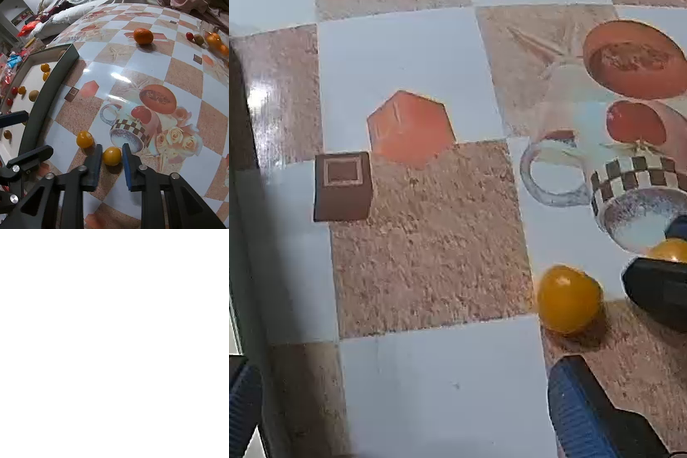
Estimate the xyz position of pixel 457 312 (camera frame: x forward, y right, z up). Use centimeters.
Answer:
(16.6, 0.0, -2.7)

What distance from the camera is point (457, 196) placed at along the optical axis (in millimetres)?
177

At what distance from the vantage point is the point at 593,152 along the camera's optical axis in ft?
0.613

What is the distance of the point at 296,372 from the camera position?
155 mm

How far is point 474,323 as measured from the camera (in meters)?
0.165

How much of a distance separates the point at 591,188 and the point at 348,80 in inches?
3.92

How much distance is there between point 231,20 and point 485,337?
165mm

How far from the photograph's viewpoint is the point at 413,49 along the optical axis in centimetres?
19.3

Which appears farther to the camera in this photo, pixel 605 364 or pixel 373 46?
pixel 373 46

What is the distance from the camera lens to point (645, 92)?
198mm

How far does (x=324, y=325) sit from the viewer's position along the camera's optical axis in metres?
0.160

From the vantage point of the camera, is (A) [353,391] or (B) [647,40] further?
(B) [647,40]

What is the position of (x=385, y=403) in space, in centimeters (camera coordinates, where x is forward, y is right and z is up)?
(15.5, -2.2, -5.5)

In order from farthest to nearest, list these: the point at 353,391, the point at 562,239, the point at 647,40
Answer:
the point at 647,40 > the point at 562,239 > the point at 353,391

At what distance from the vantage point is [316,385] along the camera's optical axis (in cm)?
15.4

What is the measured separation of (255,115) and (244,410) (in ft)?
0.389

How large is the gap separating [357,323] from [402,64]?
100mm

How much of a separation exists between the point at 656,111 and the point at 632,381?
0.350 ft

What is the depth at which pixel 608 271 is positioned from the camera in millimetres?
175

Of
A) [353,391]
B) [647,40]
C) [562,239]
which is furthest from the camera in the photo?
[647,40]

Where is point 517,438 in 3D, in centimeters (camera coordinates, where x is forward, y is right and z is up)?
(15.6, 2.0, -6.8)

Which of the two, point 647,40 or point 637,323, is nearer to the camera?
point 637,323

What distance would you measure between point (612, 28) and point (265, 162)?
0.510 ft
